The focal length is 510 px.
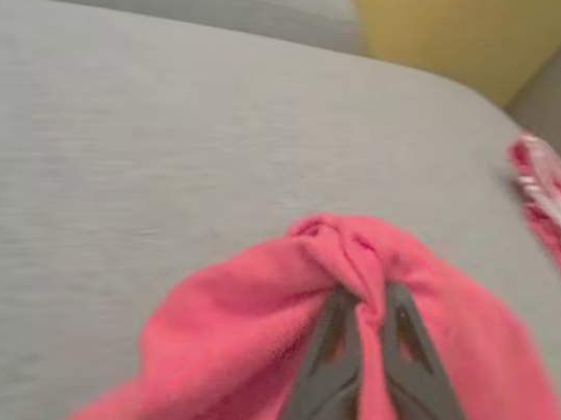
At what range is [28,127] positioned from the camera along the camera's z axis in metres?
0.252

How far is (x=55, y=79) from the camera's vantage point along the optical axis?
287mm

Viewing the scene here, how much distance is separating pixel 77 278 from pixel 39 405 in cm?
5.2

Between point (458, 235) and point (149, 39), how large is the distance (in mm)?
246

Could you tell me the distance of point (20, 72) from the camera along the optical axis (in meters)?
0.279

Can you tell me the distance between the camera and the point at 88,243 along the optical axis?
0.219m

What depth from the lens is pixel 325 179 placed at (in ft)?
1.099

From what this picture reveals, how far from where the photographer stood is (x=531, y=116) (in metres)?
0.827

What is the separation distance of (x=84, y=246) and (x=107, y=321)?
0.114ft

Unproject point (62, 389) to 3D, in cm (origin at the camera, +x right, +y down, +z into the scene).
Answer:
(-7.1, 5.9, 17.5)

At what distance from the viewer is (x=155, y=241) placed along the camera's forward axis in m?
0.235

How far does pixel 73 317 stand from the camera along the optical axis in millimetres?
194

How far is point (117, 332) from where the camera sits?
197mm

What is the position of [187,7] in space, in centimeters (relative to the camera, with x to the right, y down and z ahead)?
(-9.0, -20.1, 55.0)

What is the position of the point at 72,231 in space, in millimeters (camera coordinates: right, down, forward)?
(-82, 10, 220)
